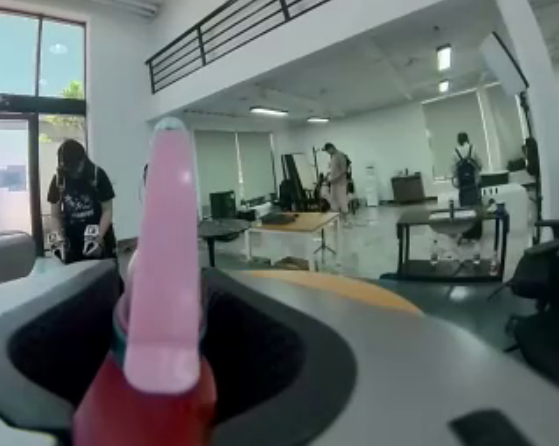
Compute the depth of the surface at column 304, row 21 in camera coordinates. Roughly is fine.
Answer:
2.2 m
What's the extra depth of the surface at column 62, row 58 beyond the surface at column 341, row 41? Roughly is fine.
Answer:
0.4 m
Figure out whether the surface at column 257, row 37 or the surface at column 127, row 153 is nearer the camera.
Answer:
the surface at column 257, row 37
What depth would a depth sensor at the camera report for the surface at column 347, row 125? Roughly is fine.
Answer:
7.0 m
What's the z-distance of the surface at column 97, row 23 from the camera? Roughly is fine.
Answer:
2.8 m
